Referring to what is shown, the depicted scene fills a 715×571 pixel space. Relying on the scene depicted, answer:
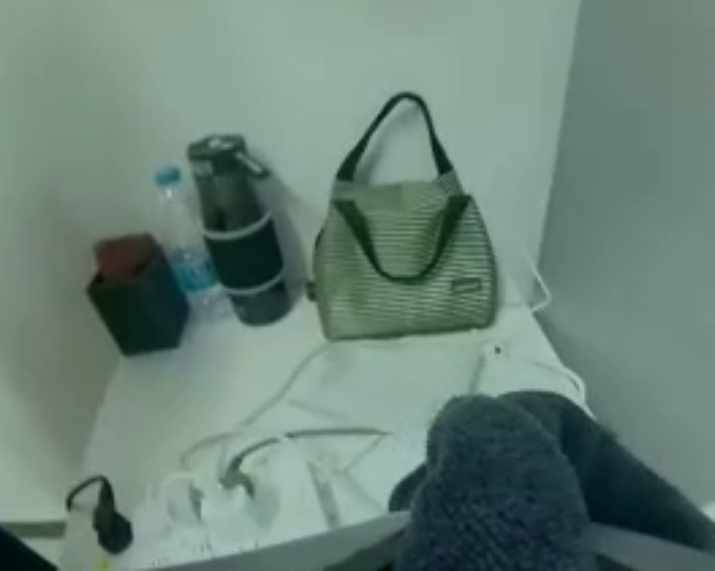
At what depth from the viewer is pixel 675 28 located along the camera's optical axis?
24.4 cm

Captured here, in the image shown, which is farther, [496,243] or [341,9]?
[496,243]

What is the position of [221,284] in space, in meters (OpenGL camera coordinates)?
(-0.179, 0.003, -0.561)

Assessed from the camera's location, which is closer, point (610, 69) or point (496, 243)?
point (610, 69)

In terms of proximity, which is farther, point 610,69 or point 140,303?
point 140,303

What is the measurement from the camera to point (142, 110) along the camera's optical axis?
1.591 feet

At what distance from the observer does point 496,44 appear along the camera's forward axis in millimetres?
437

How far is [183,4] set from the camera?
1.378 feet

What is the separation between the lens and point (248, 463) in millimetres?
374

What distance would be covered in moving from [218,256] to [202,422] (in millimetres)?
196

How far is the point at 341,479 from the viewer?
35.9 centimetres

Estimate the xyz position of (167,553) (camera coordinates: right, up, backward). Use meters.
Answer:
(-0.179, -0.222, -0.323)

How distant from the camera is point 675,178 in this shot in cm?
27.7

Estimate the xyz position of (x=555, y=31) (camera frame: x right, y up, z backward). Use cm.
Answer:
(22.0, 32.0, -41.9)

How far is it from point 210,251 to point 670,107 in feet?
1.725

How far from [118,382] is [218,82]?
39.7cm

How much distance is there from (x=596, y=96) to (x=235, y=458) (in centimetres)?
53.7

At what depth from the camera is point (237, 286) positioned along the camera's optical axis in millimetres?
549

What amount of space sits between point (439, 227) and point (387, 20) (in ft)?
0.804

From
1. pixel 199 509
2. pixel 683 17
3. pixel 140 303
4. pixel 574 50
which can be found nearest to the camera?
pixel 683 17

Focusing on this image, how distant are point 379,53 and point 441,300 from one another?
0.979 feet

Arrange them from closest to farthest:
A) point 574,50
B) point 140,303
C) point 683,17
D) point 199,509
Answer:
point 683,17 < point 199,509 < point 574,50 < point 140,303

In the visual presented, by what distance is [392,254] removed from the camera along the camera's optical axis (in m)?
0.462
